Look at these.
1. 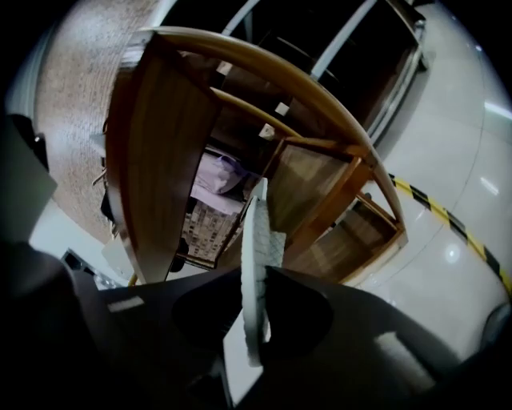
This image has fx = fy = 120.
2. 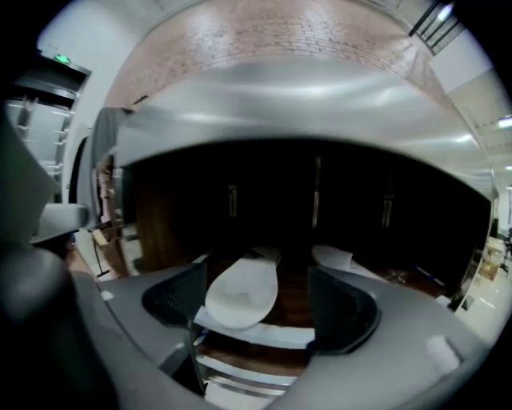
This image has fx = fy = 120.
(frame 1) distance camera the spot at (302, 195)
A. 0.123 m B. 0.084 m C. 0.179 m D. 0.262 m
C
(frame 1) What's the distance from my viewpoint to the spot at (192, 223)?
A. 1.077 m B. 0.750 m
A
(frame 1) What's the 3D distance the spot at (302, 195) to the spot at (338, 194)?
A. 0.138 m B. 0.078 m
B
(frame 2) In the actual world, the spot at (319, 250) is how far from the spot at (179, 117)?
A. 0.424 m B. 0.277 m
A
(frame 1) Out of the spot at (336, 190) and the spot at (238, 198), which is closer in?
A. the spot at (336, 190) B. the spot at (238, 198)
A
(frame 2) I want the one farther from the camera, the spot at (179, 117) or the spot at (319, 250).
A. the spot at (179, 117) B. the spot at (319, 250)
B
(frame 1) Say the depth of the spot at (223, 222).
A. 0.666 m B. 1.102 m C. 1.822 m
B
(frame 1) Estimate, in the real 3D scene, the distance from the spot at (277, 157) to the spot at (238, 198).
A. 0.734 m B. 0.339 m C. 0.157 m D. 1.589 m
B
